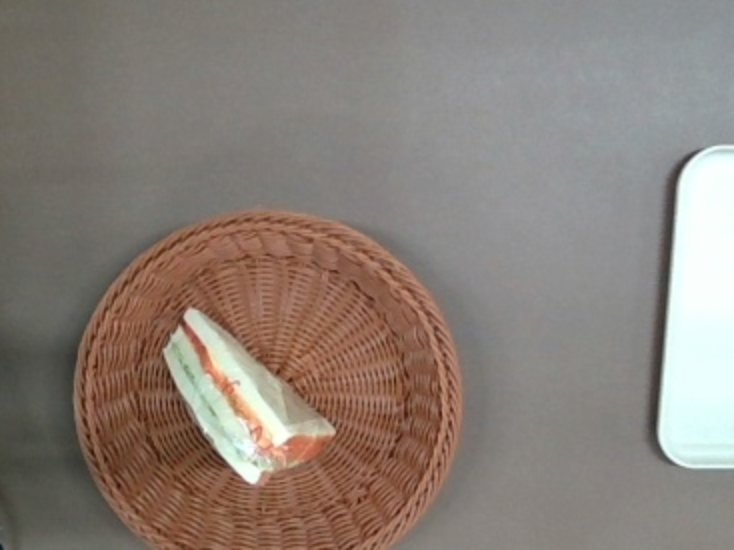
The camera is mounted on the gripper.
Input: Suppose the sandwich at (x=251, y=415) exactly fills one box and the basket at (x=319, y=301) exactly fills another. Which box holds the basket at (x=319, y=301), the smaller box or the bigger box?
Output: The bigger box
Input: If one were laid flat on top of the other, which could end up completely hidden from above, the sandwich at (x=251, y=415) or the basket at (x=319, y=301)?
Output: The sandwich
